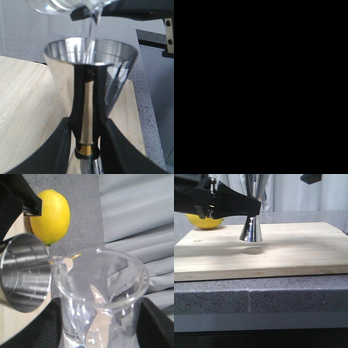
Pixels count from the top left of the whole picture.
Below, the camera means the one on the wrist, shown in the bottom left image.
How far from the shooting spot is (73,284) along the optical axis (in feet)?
0.383

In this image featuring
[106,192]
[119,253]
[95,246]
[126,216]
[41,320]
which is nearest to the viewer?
[41,320]

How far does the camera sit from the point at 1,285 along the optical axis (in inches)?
4.02

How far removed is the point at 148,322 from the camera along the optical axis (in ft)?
0.300

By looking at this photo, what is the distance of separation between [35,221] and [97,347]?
0.238 metres

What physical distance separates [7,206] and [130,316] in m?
0.120

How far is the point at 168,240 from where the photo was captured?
0.582m

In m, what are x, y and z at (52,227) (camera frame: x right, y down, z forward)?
(-0.052, -0.051, 0.309)

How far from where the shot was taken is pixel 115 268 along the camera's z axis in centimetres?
12.1

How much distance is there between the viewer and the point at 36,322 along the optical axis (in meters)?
0.088

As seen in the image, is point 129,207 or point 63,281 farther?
point 129,207

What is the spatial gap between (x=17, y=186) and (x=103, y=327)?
0.132 metres

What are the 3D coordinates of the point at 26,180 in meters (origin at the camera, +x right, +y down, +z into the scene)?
(-0.111, -0.151, 0.384)

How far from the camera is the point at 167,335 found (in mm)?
74

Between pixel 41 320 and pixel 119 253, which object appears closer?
pixel 41 320

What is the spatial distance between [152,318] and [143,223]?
1.951 feet

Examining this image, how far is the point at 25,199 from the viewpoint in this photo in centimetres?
18.9

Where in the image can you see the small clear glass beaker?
(100,303)
